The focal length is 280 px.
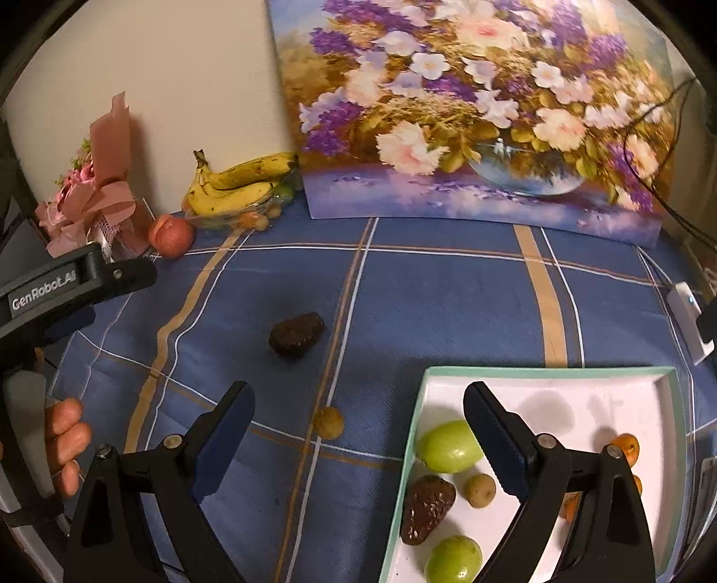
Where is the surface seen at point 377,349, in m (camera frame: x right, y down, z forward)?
(0.018, 0.038, 0.247)

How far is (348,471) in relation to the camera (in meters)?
0.188

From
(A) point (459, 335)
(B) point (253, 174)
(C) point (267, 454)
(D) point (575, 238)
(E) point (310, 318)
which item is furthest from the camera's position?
(B) point (253, 174)

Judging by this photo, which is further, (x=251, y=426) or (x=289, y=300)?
(x=289, y=300)

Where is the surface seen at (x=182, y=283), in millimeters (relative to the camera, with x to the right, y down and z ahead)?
(-272, -38, 362)

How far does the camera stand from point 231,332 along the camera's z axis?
287 millimetres

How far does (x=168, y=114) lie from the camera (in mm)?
340

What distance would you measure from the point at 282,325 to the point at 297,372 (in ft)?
0.152

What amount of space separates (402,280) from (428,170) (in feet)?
0.494

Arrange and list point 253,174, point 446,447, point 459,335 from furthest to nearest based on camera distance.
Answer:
point 253,174, point 459,335, point 446,447

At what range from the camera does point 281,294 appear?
1.005ft

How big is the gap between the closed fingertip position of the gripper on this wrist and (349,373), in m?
0.111

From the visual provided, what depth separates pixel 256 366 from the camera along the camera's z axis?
257 mm

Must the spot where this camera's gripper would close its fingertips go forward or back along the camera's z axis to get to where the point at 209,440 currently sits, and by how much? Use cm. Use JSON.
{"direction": "back", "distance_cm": 6.2}

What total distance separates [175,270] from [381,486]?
44.0cm

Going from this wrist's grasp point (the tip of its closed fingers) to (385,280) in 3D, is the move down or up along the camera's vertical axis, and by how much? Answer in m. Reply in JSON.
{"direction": "up", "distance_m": 0.065}

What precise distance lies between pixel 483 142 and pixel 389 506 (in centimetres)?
38.3

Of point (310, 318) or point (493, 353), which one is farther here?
point (310, 318)

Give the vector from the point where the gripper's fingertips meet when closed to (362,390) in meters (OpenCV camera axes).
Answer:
(0.003, 0.034, 0.098)

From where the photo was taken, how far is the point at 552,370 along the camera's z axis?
0.175 meters

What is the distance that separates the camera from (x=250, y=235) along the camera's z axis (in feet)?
1.309

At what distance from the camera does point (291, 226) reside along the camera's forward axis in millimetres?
393

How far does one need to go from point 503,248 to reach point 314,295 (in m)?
0.230

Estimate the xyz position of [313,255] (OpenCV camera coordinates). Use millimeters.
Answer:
(-55, -65, 337)

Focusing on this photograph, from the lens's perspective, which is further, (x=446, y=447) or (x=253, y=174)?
(x=253, y=174)

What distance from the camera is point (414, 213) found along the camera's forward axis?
0.350 m

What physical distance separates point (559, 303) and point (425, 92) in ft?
0.914
